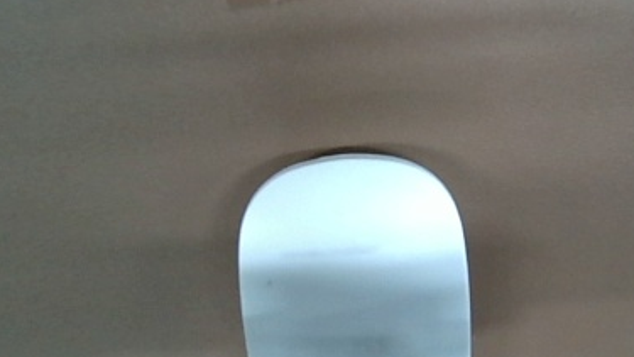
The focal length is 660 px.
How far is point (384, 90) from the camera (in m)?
0.163
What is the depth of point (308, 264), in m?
0.168
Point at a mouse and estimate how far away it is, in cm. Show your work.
Position in the image: (357, 317)
Edge pixels: (243, 328), (471, 312)
Size in pixels = √((471 − 243)² + (328 − 312)²) = 229 px
True size ≈ 6.0 cm
Depth = focal length × true size ÷ size in pixels = 660 × 6.0 ÷ 229 = 17.3 cm
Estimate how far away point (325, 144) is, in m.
0.168
